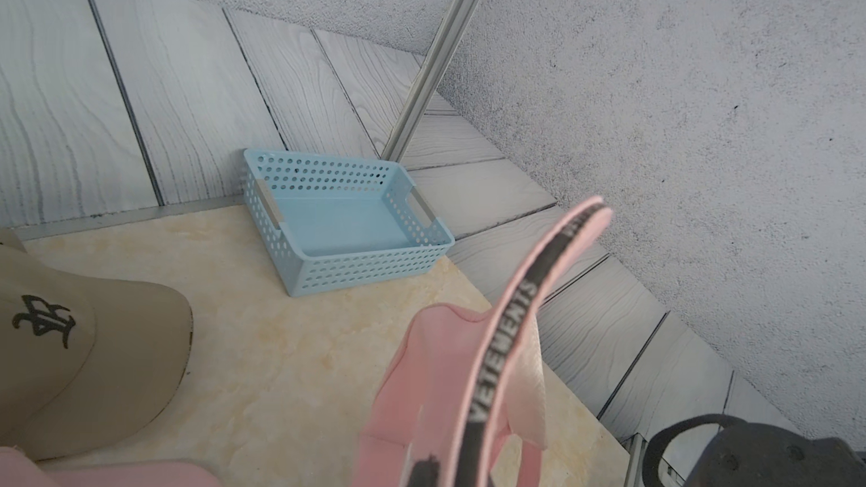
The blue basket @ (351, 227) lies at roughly 26 inches from the camera.
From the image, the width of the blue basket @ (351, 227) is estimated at 8 inches.
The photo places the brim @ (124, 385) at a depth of 13 inches.
